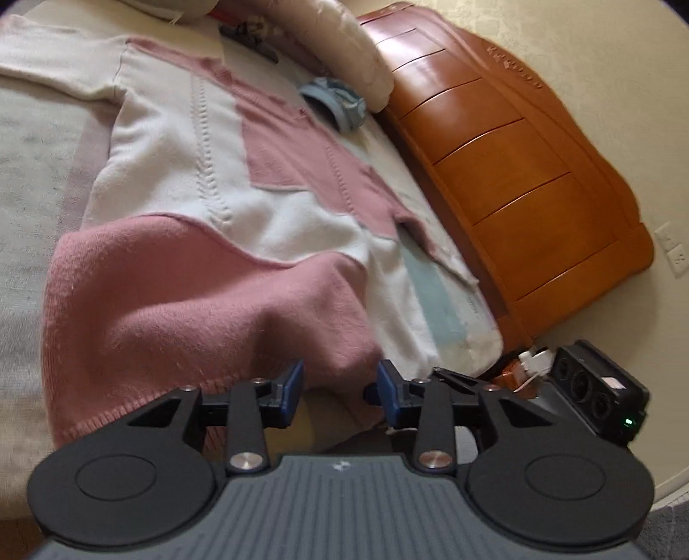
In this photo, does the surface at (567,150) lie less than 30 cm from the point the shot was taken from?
No.
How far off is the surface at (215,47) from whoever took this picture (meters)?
0.413 m.
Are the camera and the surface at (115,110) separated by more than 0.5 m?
No.
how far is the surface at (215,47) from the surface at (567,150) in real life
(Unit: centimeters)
102.7 cm.
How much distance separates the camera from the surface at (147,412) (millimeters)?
77 mm.
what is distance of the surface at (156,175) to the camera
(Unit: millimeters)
197 mm.
